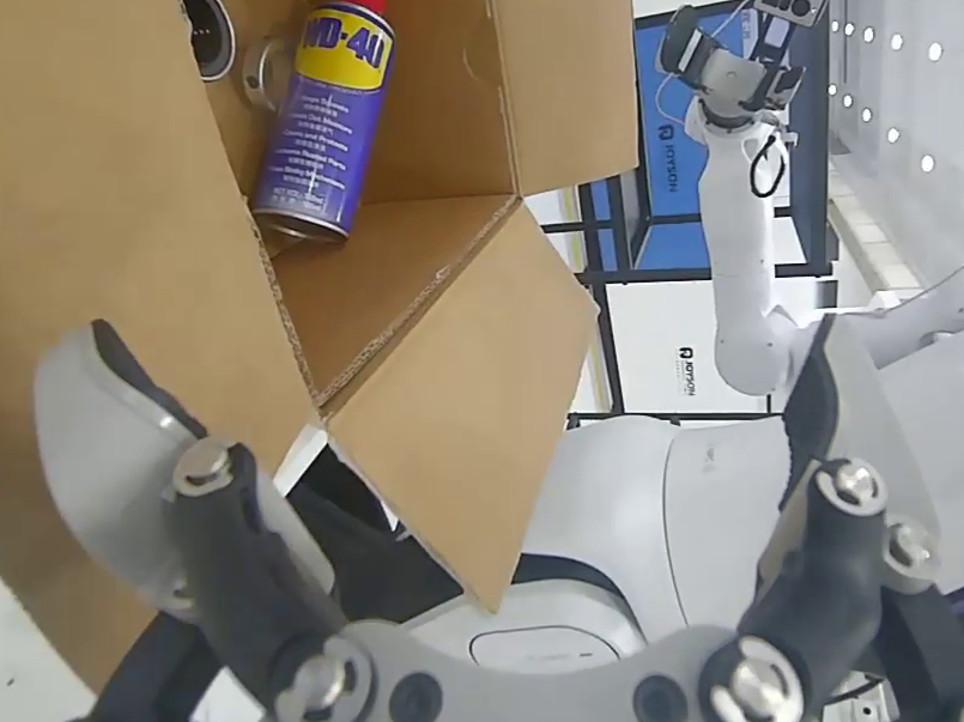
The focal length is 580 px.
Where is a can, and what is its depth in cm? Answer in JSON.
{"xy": [308, 189], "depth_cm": 37.2}
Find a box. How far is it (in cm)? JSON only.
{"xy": [101, 163], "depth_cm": 13.3}
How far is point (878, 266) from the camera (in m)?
6.169
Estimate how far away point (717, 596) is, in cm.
45.9
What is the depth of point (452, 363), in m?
0.302
